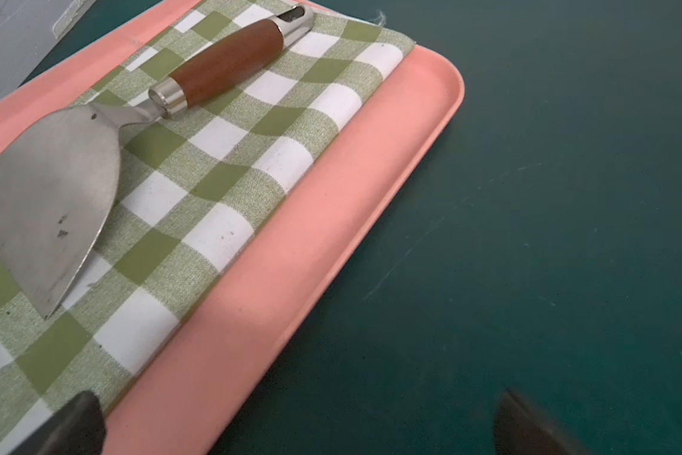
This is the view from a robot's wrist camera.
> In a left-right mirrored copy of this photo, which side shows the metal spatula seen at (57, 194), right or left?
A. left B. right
B.
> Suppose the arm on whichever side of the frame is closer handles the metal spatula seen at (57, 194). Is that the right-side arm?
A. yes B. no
B.
